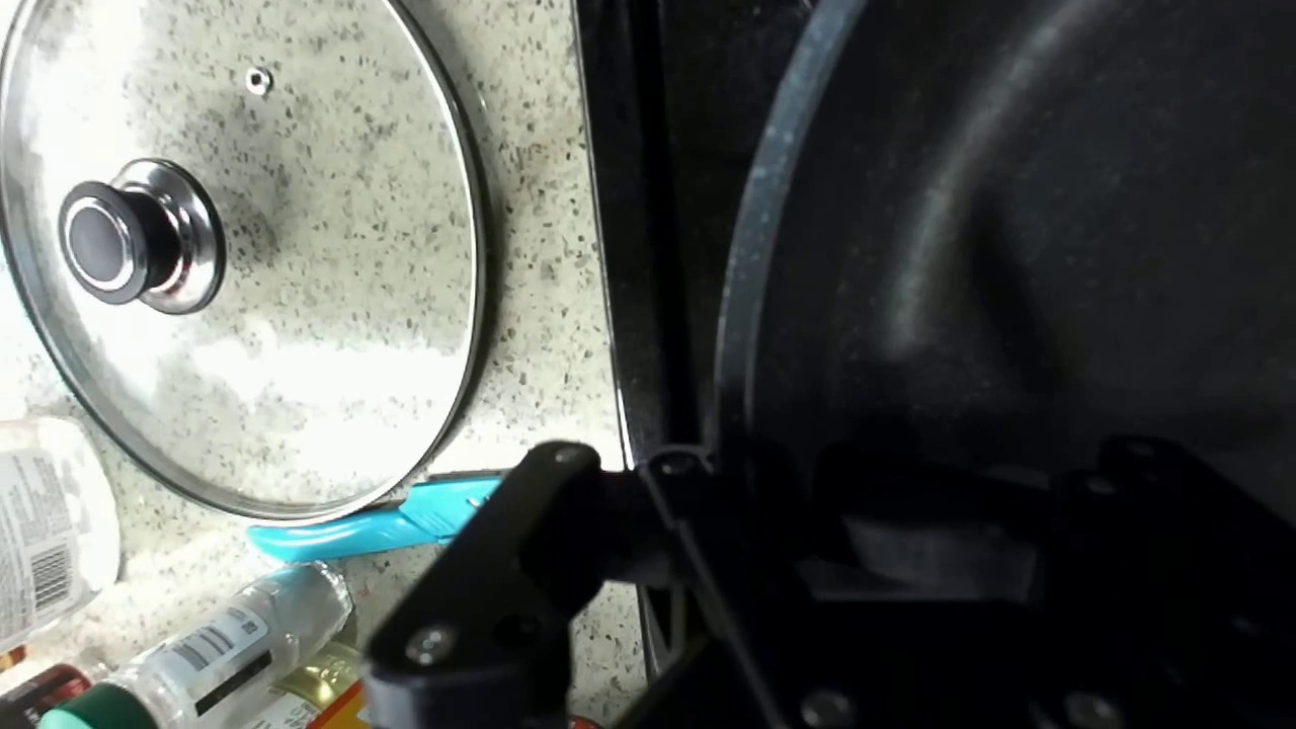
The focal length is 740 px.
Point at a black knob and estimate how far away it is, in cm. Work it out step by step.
Pixel: (118, 234)
Opposite edges: (86, 182), (146, 289)
Span in the image = √((146 - 86)² + (289 - 182)²) = 123 px
Real span ≈ 4.3 cm
Distance from the camera = focal length · real span / span in the image = 740 · 4.3 / 123 = 25.9 cm
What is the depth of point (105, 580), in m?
0.397
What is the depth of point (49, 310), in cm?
36.8
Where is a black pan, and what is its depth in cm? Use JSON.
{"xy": [1009, 292], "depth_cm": 16.0}
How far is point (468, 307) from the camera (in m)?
0.293
